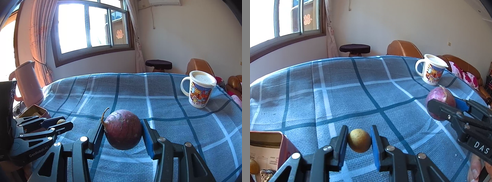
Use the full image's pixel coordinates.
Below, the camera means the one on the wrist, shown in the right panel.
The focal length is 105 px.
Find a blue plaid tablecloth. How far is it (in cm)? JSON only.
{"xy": [345, 94], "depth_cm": 25.3}
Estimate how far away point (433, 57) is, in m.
0.31
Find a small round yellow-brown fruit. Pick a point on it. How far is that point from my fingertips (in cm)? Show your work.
Where the fingertips would meet: at (358, 129), depth ≈ 13.1 cm
Small round yellow-brown fruit: at (360, 142), depth ≈ 9.8 cm
Forward = object depth - fingertip depth = 9.8 - 13.1 = -3.3 cm
Right of the fingertips ≈ 0.1 cm
Down from the fingertips ≈ 0.6 cm
Total distance = √(forward² + right² + down²) = √((-3.3)² + 0.1² + 0.6²) = 3.4 cm
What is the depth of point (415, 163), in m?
0.06
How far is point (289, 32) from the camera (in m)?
1.01
